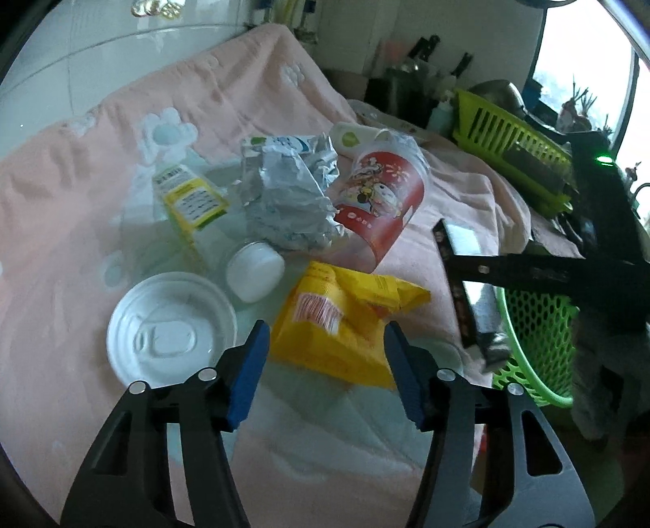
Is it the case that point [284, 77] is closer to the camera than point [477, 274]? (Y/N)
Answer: N
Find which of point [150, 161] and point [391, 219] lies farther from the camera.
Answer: Point [150, 161]
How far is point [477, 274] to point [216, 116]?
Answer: 0.408 m
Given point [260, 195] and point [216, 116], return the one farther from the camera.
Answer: Point [216, 116]
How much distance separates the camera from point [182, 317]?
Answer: 0.160 m
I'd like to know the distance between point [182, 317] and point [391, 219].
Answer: 0.177 m
